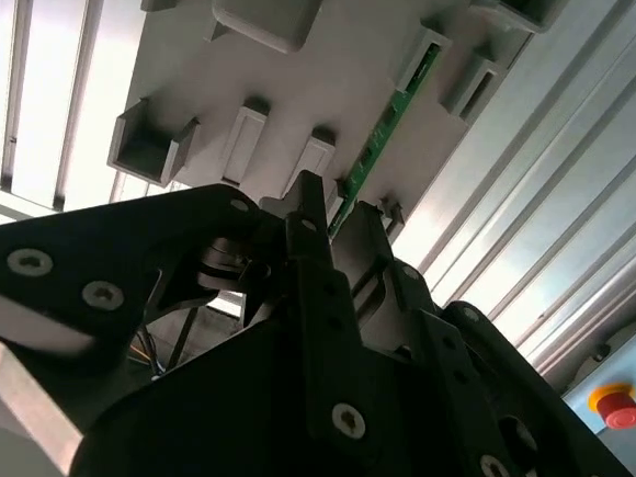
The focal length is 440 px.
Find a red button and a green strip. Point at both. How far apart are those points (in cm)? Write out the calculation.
Red button: pixel (619, 410), depth ≈ 33.6 cm
Green strip: pixel (387, 123), depth ≈ 26.5 cm
Gap across the image ≈ 28.4 cm
Depth gap = 33.6 - 26.5 = 7.1 cm
Distance = √(gap across the image² + depth gap²) = √(28.4² + 7.1²) = 29.3 cm
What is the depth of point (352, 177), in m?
0.291
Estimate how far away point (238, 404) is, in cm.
6.9
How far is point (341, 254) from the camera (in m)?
0.149
